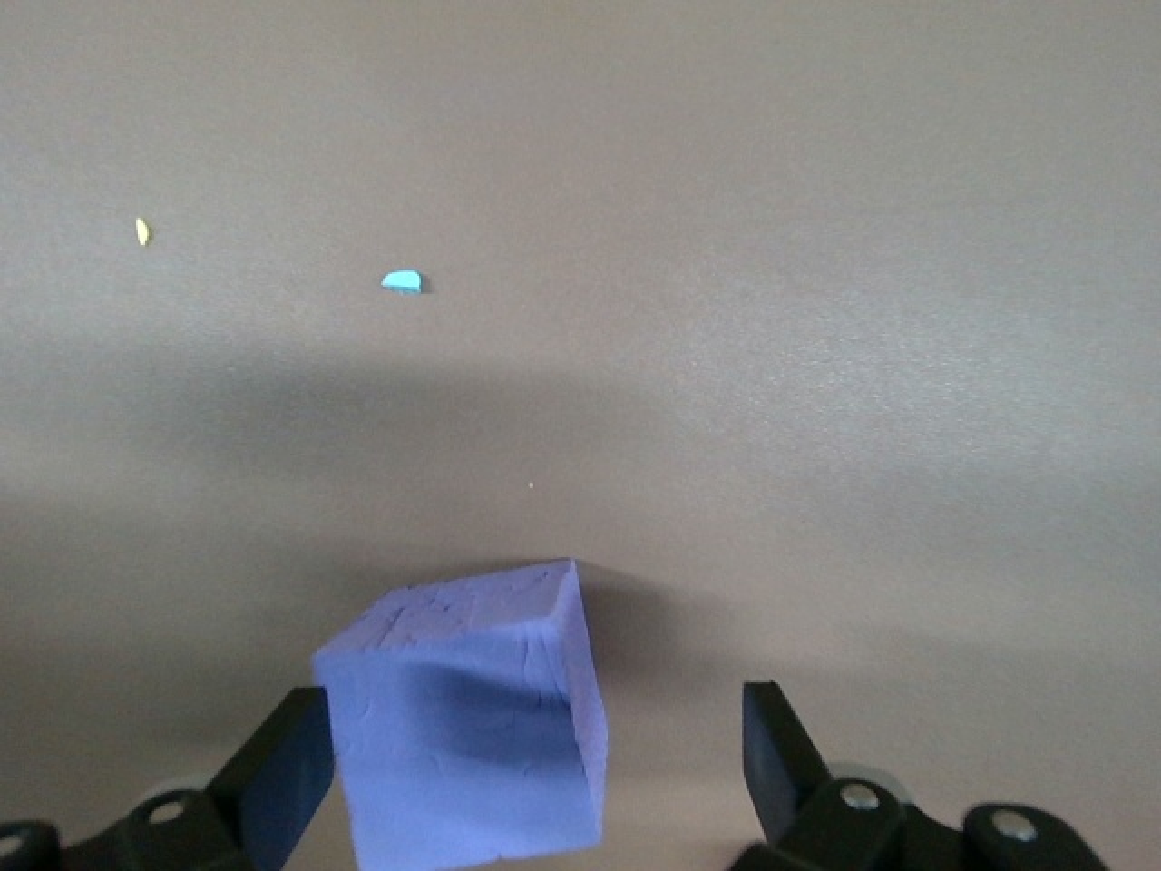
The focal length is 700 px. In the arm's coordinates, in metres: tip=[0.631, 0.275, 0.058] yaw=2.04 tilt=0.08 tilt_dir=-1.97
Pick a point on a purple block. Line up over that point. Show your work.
Purple block: pixel (472, 728)
Going straight down, the gripper lands at: (540, 684)
Error right in the image: about -0.017 m
Error up in the image: about -0.012 m
Image right, in the arm's axes = (cos(yaw), sin(yaw)) = (cos(2.04), sin(2.04)) = (-0.452, 0.892)
Image up, in the arm's axes = (-sin(yaw), cos(yaw)) = (-0.892, -0.452)
Move = error right * image right + error up * image up = -0.017 * (-0.452, 0.892) + (-0.012) * (-0.892, -0.452) = (0.018, -0.010) m
New position = tip + move = (0.631, 0.275) + (0.018, -0.010) = (0.649, 0.265) m
Length of the move = sqrt(0.018^2 + (-0.010)^2) = 0.021 m
Already lined up (within 0.02 m)? 0.021 >= 0.02, so no
